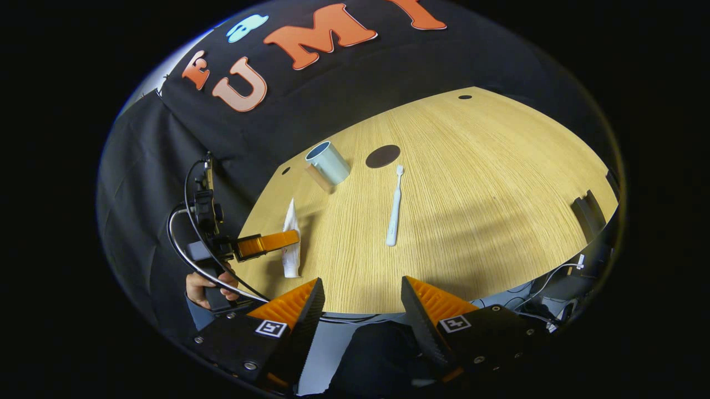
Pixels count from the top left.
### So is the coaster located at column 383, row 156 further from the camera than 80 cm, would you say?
no

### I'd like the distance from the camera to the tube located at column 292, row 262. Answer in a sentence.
In this image, the depth of the tube located at column 292, row 262 is roughly 28.0 cm.

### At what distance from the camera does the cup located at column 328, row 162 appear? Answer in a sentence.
The image puts the cup located at column 328, row 162 at a depth of 38.5 cm.

